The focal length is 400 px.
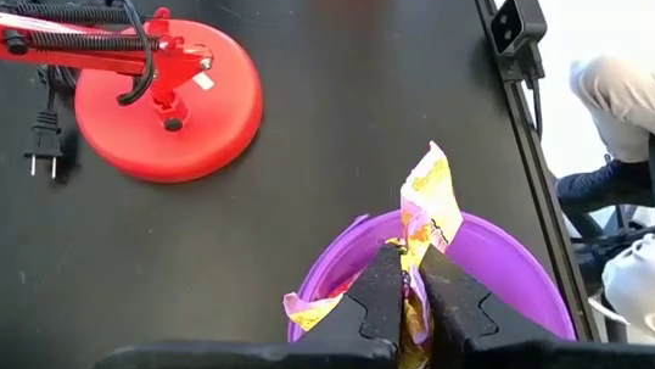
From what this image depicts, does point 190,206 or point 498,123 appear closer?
point 190,206

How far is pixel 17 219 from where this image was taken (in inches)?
12.37

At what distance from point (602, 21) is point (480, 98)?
163.1cm

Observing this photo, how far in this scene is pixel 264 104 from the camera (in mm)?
364

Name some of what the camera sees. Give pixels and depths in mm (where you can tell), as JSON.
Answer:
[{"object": "purple bucket", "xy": [519, 280], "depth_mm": 222}, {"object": "yellow candy", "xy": [427, 203]}]

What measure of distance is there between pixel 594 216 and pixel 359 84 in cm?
116.3

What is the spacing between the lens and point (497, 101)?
38.5 cm

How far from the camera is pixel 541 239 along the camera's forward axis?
339 mm

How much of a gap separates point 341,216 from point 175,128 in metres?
0.149

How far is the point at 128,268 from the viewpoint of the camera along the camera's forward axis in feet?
1.007

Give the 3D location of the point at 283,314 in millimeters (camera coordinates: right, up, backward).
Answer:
(-34, -100, -303)

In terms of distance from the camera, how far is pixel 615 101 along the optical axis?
0.709 m

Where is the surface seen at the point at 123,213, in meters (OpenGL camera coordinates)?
(-0.161, -0.023, -0.321)

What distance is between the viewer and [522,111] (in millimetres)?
383

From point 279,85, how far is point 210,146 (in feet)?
0.311

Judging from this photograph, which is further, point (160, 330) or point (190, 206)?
point (190, 206)

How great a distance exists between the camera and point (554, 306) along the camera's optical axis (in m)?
0.207

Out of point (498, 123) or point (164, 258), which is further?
point (498, 123)
